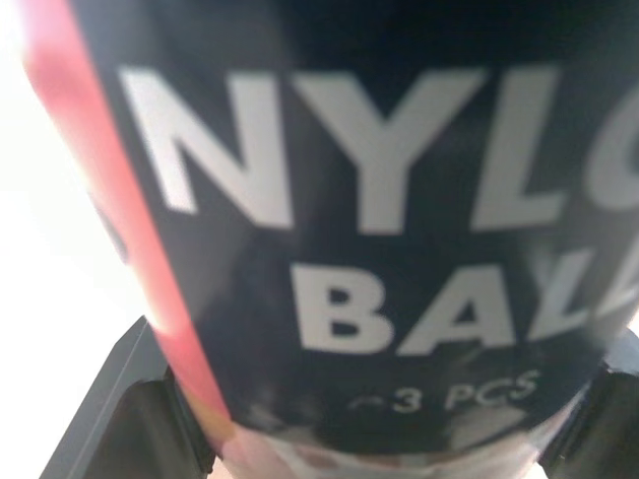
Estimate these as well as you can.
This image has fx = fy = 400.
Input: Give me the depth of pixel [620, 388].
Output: 6.0 centimeters
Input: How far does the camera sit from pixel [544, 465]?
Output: 6.9 centimeters
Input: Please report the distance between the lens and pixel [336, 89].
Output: 3.8 centimeters
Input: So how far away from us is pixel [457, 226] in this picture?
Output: 4.4 centimeters
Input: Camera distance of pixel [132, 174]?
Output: 4.8 centimeters
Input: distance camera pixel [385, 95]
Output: 3.7 centimeters
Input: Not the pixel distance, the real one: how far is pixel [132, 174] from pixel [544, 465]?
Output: 8.0 centimeters
